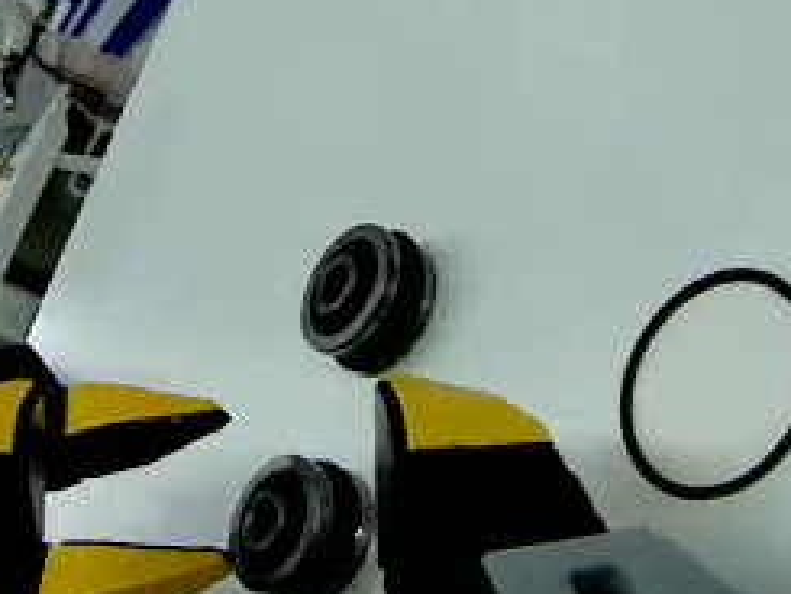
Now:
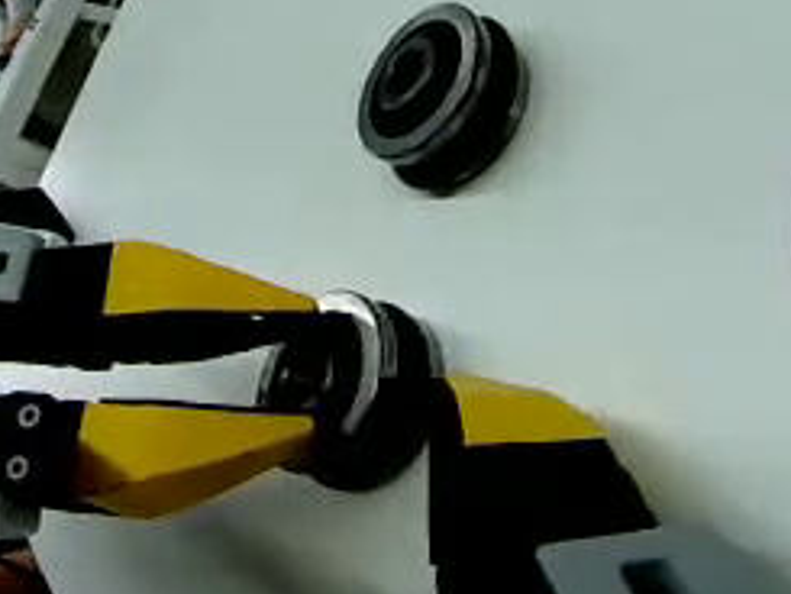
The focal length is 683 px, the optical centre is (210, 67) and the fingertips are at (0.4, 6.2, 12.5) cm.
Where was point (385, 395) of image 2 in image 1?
[325, 533]
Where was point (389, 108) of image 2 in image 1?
[323, 311]
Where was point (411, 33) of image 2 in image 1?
[339, 250]
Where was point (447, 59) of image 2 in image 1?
[365, 273]
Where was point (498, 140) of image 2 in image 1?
[411, 331]
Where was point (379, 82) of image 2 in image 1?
[315, 290]
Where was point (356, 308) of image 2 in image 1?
[300, 467]
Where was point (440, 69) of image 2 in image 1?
[361, 281]
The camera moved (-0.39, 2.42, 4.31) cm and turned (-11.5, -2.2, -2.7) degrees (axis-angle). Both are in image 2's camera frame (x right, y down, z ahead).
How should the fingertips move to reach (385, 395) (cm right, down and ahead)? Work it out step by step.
Match in image 1: (325, 533)
Lens distortion: large, but it has little effect on this depth
Without the rotation = (325, 533) rotated by (11.5, 2.2, 2.7) degrees = (322, 361)
Parallax in x = 322 - 385 = -63 px
Pixels from centre = 322 - 210 = 112 px
Depth = (focal length * move right - pixels from centre * move ahead) / parallax = (683 * (-0.39) - 112 * 4.31) / (-63) = (-266.37 - 482.72) / (-63) = -749.09 / (-63) = 11.9 cm
Right of the camera ~ 3.4 cm
Down from the camera ~ 6.4 cm
From the fingertips = (right, down, depth) - fingertips = (3.4, 6.4, 11.9) - (0.4, 6.2, 12.5) = (3.0, 0.2, -0.6) cm
Between the fingers? maybe
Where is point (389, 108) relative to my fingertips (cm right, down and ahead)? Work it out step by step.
Match in image 1: (323, 311)
Lens distortion: too large to triangulate
Depth by eye ~ 15.4 cm
Right of the camera = (x - centre x) * depth / focal length = (389 - 210) * 15.4 / 683 = 4.0 cm
Down from the camera = (y - centre y) * depth / focal length = (108 - 67) * 15.4 / 683 = 0.9 cm
From the fingertips = (right, down, depth) - fingertips = (4.0, 0.9, 15.4) - (0.4, 6.2, 12.5) = (3.6, -5.3, 2.9) cm
Between the fingers? no
